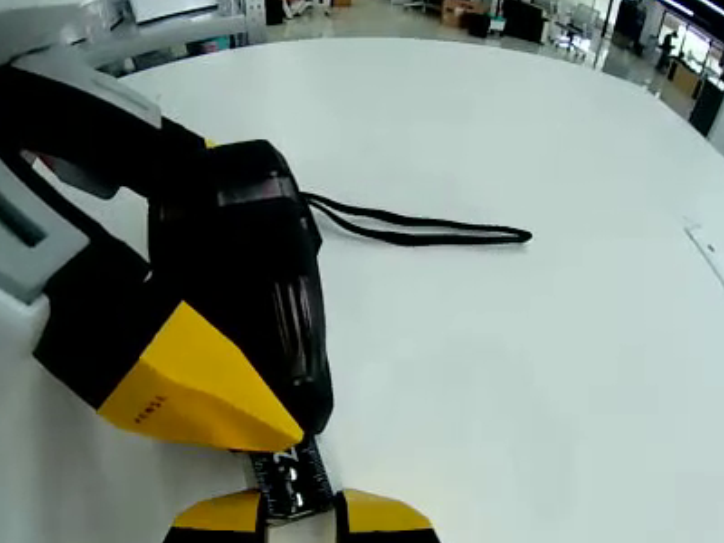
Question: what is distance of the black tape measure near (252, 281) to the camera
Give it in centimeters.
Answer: ~8.5 centimeters

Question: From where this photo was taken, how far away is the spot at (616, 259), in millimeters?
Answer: ~213 millimeters

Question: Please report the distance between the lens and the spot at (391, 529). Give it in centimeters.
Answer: ~7.6 centimeters

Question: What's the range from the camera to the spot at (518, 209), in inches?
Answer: ~9.1 inches

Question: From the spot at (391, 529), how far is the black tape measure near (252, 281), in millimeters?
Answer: ~68 millimeters

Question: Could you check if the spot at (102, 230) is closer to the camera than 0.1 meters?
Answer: Yes

